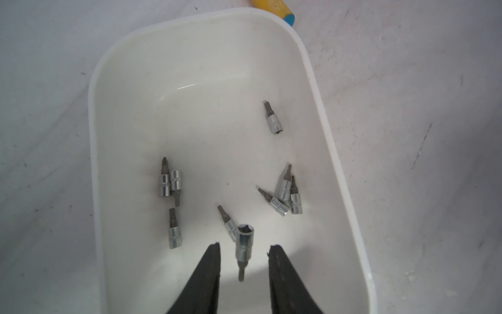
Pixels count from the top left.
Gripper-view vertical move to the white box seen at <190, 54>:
up
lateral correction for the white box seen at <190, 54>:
5.3 centimetres left
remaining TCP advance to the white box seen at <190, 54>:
12.4 centimetres
